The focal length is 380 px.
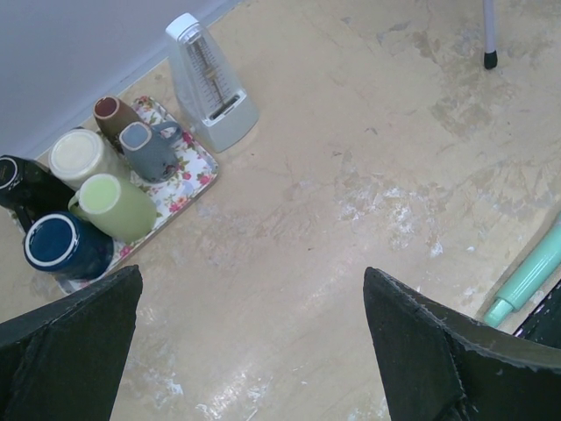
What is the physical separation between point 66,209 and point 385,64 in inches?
22.41

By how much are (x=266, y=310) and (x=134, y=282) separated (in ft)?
1.317

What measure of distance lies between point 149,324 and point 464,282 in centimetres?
44.2

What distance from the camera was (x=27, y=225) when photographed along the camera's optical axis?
1.687 feet

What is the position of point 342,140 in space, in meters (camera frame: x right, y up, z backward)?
(0.098, 0.111, -0.603)

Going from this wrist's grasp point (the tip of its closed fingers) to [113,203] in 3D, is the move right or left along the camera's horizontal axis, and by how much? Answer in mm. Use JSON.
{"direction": "left", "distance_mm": 203}

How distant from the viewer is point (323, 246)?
548mm

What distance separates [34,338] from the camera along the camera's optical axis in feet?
0.260

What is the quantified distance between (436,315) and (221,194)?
0.511m

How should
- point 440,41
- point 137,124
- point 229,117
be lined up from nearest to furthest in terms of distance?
1. point 137,124
2. point 229,117
3. point 440,41

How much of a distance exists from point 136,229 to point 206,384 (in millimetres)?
236

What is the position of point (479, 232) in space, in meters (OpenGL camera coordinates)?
(0.284, -0.032, -0.540)

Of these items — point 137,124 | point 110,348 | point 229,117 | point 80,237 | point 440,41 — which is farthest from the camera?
point 440,41

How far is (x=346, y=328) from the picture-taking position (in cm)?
50.9

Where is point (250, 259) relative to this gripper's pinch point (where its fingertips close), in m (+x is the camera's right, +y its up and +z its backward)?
(-0.033, -0.045, -0.401)

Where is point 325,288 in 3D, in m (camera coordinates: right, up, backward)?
(0.063, -0.110, -0.528)

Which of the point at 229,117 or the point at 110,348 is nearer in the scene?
the point at 110,348

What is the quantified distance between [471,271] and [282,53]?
1.543 ft

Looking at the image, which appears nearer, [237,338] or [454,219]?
[237,338]

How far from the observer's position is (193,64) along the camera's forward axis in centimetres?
47.2

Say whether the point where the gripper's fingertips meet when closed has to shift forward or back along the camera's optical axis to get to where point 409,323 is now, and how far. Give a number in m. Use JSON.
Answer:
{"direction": "back", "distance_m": 0.047}

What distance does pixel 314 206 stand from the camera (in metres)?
0.570

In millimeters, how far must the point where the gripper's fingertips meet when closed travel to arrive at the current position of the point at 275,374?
397

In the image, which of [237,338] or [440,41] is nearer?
[237,338]

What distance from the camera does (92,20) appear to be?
22.97 inches

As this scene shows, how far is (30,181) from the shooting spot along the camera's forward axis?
502 millimetres

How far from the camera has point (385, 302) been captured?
121mm
